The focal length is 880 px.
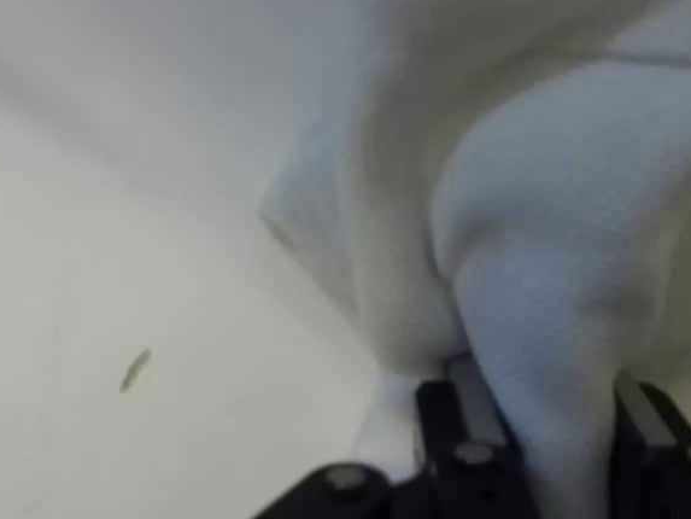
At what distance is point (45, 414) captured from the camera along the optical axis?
204 mm

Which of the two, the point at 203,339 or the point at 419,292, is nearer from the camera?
the point at 419,292

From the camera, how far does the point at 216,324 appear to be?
0.190 m

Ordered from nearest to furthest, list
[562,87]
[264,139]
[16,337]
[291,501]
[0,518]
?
[291,501], [562,87], [264,139], [16,337], [0,518]

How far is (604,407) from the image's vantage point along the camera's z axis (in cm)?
14.7

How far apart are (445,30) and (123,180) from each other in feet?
0.236

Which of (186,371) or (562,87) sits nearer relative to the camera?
(562,87)

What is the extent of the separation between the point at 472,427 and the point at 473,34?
6.4cm

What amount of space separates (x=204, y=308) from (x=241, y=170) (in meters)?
0.033

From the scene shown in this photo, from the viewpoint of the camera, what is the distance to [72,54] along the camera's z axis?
0.169 meters

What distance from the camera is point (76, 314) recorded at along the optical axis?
7.56 inches

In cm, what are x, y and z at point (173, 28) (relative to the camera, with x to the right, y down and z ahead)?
(-3.1, -4.2, 16.5)

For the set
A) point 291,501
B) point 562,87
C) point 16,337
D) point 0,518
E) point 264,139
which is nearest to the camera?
point 291,501

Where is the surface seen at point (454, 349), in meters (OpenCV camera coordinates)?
(0.021, 0.018, 0.170)

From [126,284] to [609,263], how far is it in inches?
3.94

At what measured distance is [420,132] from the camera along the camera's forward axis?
155 millimetres

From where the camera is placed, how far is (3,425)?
20.6cm

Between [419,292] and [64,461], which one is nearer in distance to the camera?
[419,292]

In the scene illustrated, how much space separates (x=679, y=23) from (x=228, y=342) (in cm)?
10.8

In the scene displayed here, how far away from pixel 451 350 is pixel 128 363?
7.4 centimetres

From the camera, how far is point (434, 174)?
0.520 feet

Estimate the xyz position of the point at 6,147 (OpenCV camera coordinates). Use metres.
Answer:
(-0.066, -0.022, 0.177)

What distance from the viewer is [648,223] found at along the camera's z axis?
142 millimetres
